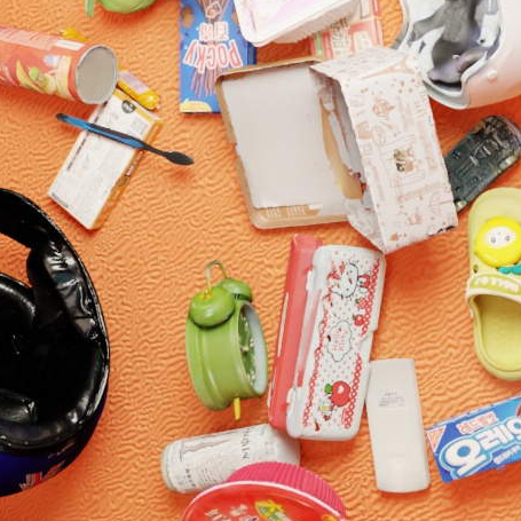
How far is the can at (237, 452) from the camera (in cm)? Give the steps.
Opposite edges: (162, 478), (297, 440)
Real span ≈ 15.1 cm
Span in the image = √((297 − 162)² + (478 − 440)²) = 140 px
Focal length ≈ 1050 px
Depth = focal length × real span / span in the image = 1050 × 15.1 / 140 = 113.2 cm
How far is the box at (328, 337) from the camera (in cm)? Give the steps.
Opposite edges: (341, 245), (312, 440)
Real span ≈ 20.5 cm
Span in the image = √((341 − 312)² + (440 − 245)²) = 197 px
Depth = focal length × real span / span in the image = 1050 × 20.5 / 197 = 109.3 cm
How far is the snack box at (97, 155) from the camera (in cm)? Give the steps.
Opposite edges: (137, 102), (68, 214)
Real span ≈ 15.2 cm
Span in the image = √((137 − 68)² + (214 − 102)²) = 132 px
Depth = focal length × real span / span in the image = 1050 × 15.2 / 132 = 120.9 cm
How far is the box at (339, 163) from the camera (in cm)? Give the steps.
Opposite edges: (337, 58), (386, 254)
Real span ≈ 20.2 cm
Span in the image = √((386 − 337)² + (254 − 58)²) = 202 px
Depth = focal length × real span / span in the image = 1050 × 20.2 / 202 = 105.0 cm
